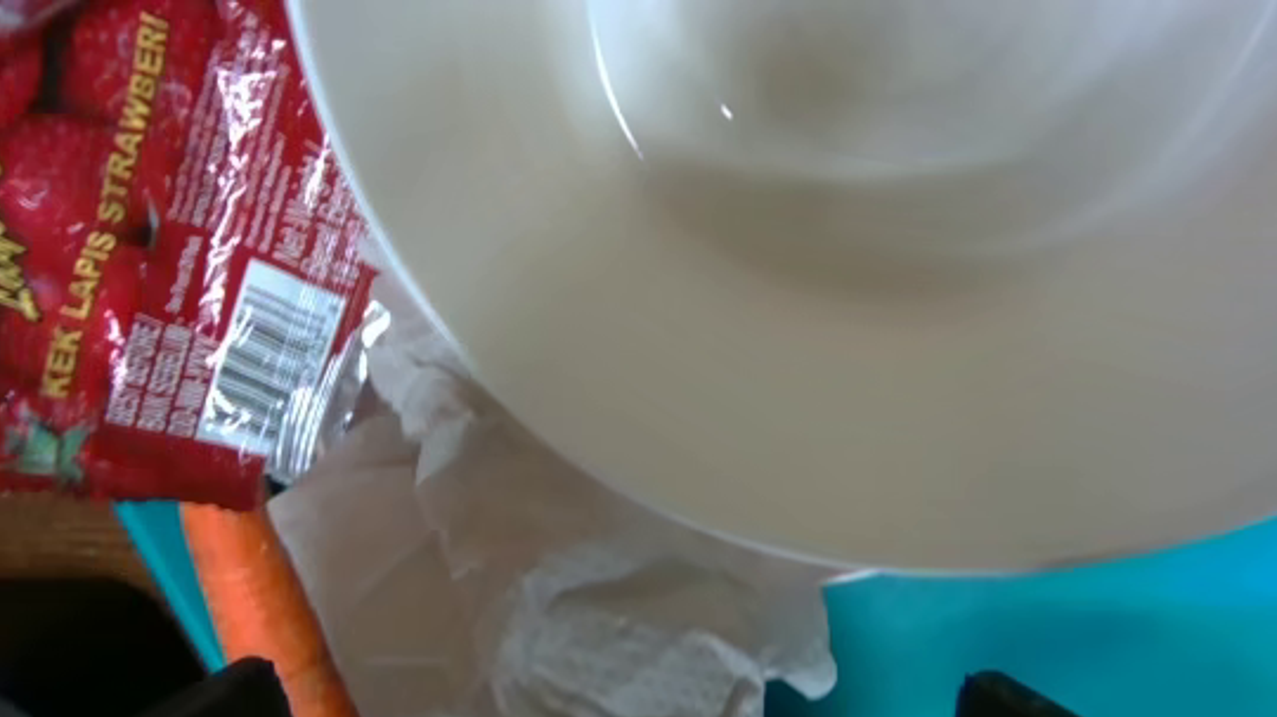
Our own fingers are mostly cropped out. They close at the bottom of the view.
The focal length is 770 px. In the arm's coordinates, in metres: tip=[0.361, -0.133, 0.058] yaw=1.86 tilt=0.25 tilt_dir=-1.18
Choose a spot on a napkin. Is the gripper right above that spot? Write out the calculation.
Napkin: at (564, 637)
Spot straight below the gripper: (616, 692)
Gap right in the picture: about -0.007 m
Gap up in the picture: about 0.005 m
Picture right, in the arm's axes = (cos(yaw), sin(yaw)) = (cos(1.86), sin(1.86)) = (-0.285, 0.958)
Picture up, in the arm's axes = (-sin(yaw), cos(yaw)) = (-0.958, -0.285)
Move = gap right * picture right + gap up * picture up = -0.007 * (-0.285, 0.958) + 0.005 * (-0.958, -0.285) = (-0.003, -0.008) m
Target = tip + move = (0.361, -0.133) + (-0.003, -0.008) = (0.358, -0.141) m
Distance to move = sqrt((-0.003)^2 + (-0.008)^2) = 0.009 m
Lined up (within 0.02 m)? 0.009 < 0.02, so yes
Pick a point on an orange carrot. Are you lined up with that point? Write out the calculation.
Orange carrot: at (244, 569)
Spot straight below the gripper: (616, 692)
Gap right in the picture: about -0.094 m
Gap up in the picture: about -0.032 m, ignoring height (the point only appears above the landing spot because of the viewpoint)
Picture right, in the arm's axes = (cos(yaw), sin(yaw)) = (cos(1.86), sin(1.86)) = (-0.285, 0.958)
Picture up, in the arm's axes = (-sin(yaw), cos(yaw)) = (-0.958, -0.285)
Move = gap right * picture right + gap up * picture up = -0.094 * (-0.285, 0.958) + (-0.032) * (-0.958, -0.285) = (0.057, -0.081) m
Target = tip + move = (0.361, -0.133) + (0.057, -0.081) = (0.418, -0.214) m
Distance to move = sqrt(0.057^2 + (-0.081)^2) = 0.099 m
Lined up (within 0.02 m)? 0.099 >= 0.02, so no
